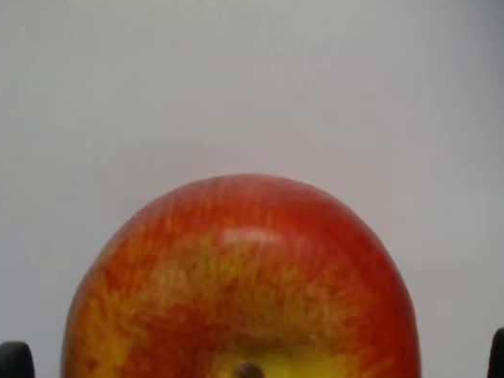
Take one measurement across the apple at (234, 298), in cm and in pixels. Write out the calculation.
Physical size ≈ 6.9 cm
Endpoints: (74, 298), (409, 298)
Size in pixels = 409 - 74 = 335 px
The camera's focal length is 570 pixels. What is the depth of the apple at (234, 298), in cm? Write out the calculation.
Depth = focal length * physical size / size in pixels = 570 * 6.9 / 335 = 11.7 cm
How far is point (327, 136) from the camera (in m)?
0.171
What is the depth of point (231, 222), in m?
0.110
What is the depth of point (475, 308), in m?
0.180
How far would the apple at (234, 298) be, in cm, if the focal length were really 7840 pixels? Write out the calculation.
Depth = focal length * physical size / size in pixels = 7840 * 6.9 / 335 = 161.5 cm
